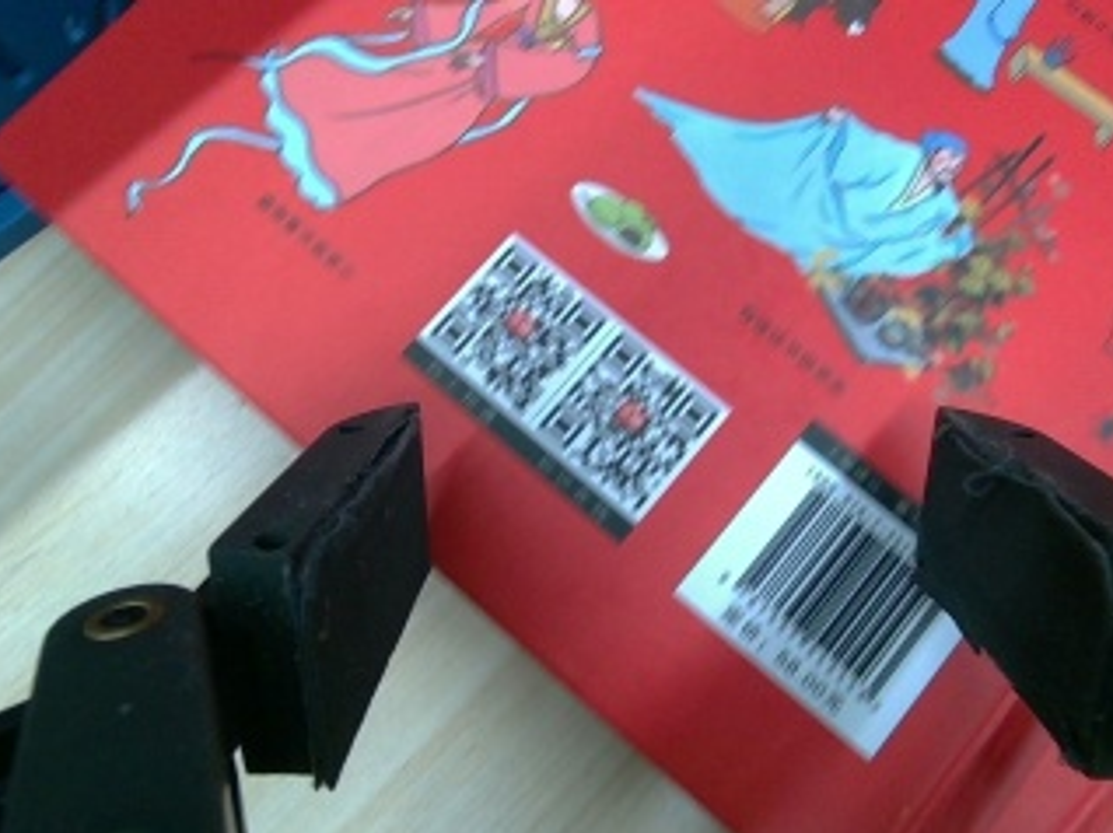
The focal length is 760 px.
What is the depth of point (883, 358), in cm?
10.9
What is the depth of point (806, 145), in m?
0.12
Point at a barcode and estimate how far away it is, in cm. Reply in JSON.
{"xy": [824, 586], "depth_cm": 10.3}
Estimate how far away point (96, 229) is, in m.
0.11
